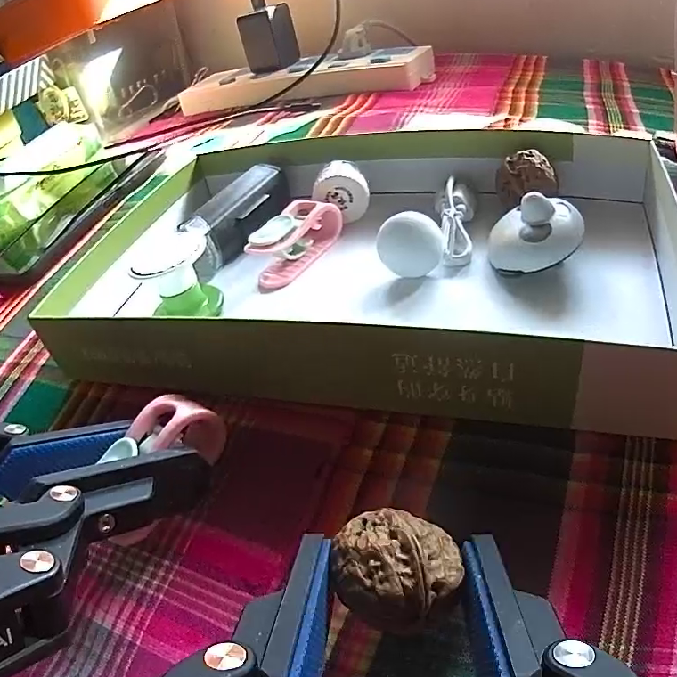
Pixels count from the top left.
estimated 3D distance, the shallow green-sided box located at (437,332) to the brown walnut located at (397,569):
6.2cm
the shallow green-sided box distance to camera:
13.8cm
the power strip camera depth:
38.6cm
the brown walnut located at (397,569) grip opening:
2.8cm
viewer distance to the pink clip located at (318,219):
22.5cm
